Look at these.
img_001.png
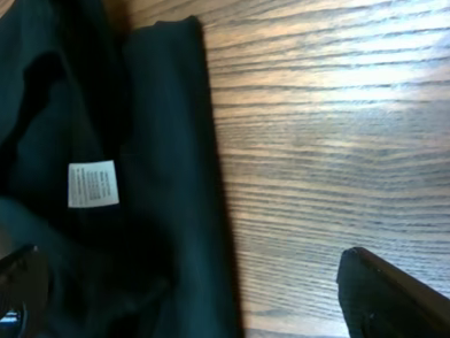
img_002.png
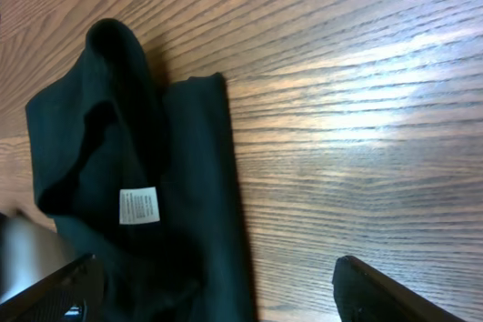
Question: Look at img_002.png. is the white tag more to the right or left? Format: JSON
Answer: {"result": "left"}

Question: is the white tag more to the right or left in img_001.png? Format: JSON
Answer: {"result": "left"}

